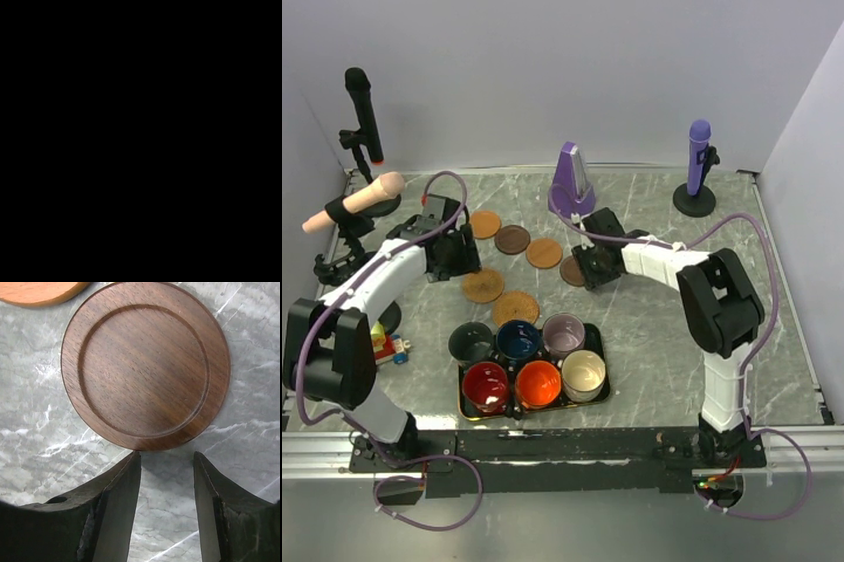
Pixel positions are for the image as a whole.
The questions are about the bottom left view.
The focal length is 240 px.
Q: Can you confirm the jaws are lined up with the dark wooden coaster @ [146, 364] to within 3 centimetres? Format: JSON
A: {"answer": false}
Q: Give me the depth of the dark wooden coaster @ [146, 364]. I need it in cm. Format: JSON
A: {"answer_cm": 12.4}
